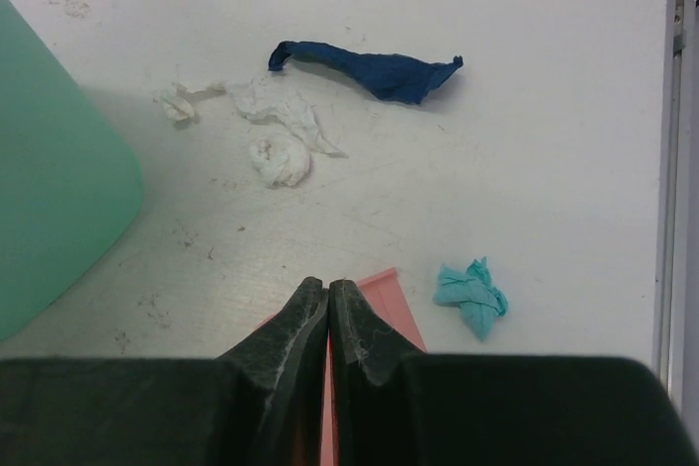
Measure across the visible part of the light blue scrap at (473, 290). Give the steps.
True span ≈ 5.3 cm
Endpoints: (442, 265), (504, 315)
Apparent span = √((504 − 442)² + (315 − 265)²) = 80 px
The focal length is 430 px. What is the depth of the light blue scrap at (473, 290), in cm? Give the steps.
Depth = focal length × true span ÷ apparent span = 430 × 5.3 ÷ 80 = 28.5 cm
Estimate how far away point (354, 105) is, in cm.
34.9
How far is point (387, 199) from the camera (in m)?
0.329
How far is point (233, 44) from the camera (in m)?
0.362
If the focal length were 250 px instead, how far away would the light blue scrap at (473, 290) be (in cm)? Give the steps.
Depth = focal length × true span ÷ apparent span = 250 × 5.3 ÷ 80 = 16.6 cm
